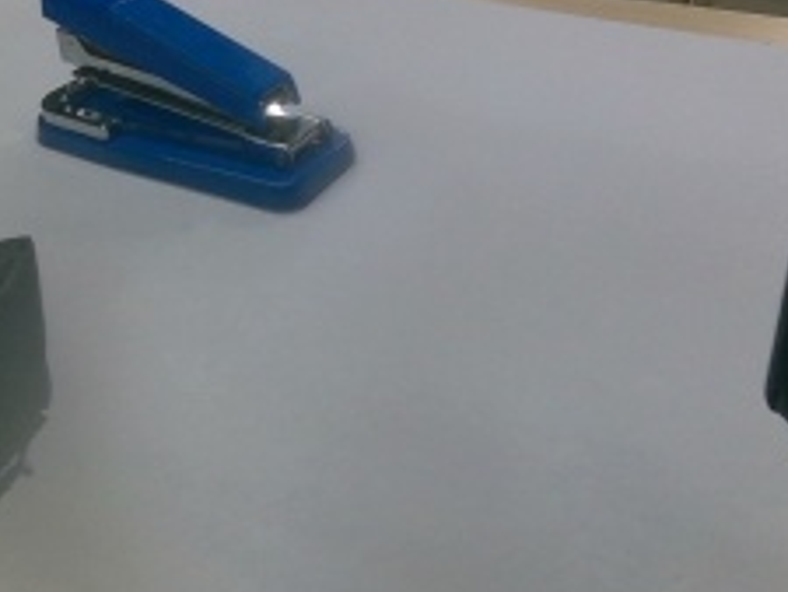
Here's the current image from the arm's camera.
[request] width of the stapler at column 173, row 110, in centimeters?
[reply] 5.9 cm
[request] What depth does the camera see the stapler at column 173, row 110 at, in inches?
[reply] 11.4 in
